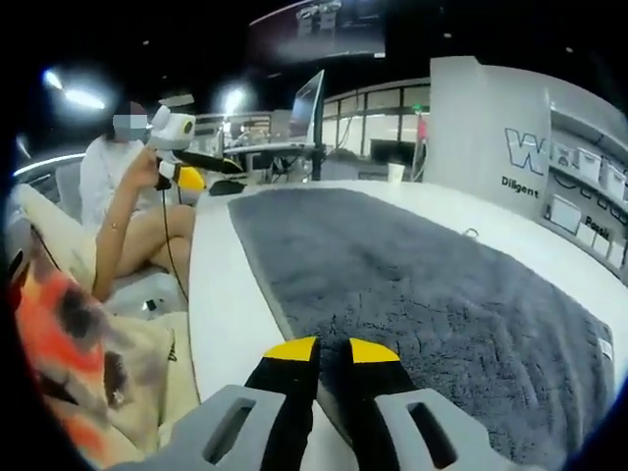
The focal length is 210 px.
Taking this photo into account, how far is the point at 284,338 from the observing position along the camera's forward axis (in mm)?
128

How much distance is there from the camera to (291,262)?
0.208 meters

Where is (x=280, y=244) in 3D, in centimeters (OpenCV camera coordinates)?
(-5.3, 0.1, 24.1)

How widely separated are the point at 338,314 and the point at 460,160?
110.49 inches

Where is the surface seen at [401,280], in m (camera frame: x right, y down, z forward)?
(0.072, 0.034, 0.184)

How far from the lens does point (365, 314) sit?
0.475 feet

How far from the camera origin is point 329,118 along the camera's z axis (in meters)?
4.608

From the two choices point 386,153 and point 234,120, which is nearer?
point 386,153

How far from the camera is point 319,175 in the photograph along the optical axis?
0.787 meters

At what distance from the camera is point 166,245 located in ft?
1.840

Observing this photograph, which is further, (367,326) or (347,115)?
(347,115)

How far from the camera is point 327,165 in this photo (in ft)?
7.868

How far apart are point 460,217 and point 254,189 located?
0.558 meters

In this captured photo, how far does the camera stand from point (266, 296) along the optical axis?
165mm

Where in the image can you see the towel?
[412,285]

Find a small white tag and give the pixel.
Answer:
(604, 348)

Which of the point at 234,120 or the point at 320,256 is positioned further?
the point at 234,120

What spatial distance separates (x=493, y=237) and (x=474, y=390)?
1.242 feet

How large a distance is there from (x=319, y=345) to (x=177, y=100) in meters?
5.850
